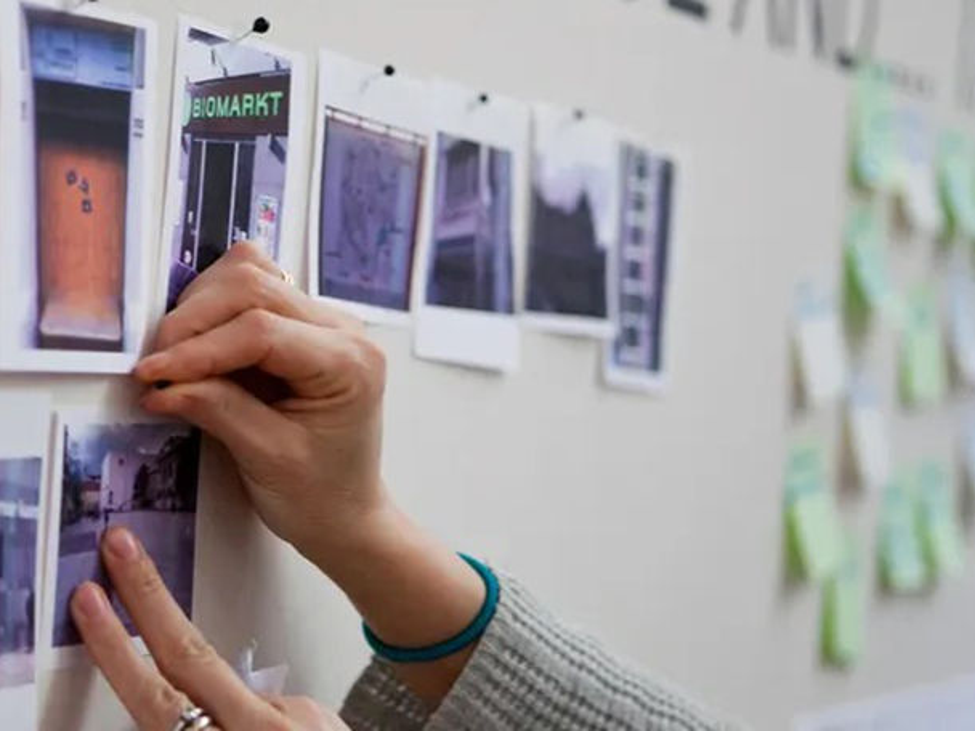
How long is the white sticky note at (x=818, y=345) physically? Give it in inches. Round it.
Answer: 3 inches.
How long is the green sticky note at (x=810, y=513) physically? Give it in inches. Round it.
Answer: 3 inches.
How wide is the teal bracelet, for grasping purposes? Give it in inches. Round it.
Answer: 2 inches.
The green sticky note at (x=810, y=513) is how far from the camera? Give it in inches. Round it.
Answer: 54 inches.
